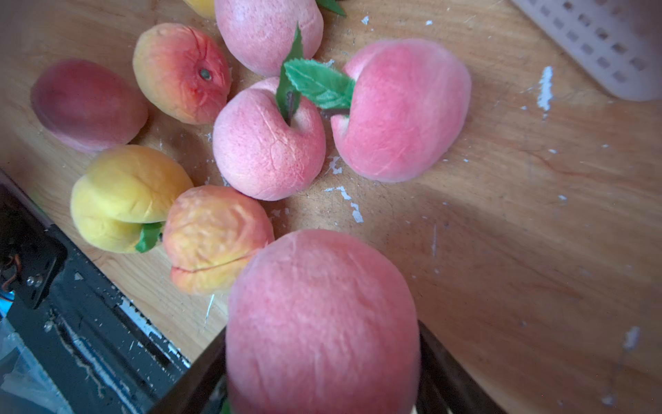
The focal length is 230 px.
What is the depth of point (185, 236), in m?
0.135
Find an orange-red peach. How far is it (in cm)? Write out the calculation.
Position in the image: (180, 65)
Endpoints: (162, 110), (202, 32)
Span in pixels = √((202 - 162)² + (110 - 32)²) = 88 px
True span ≈ 6.5 cm
Depth = focal length · true span / span in pixels = 230 · 6.5 / 88 = 17.0 cm
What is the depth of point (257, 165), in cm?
13.1
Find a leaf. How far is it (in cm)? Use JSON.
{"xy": [325, 85], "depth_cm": 12.6}
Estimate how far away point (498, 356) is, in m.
0.139
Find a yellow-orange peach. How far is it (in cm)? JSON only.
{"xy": [219, 229], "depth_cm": 14.0}
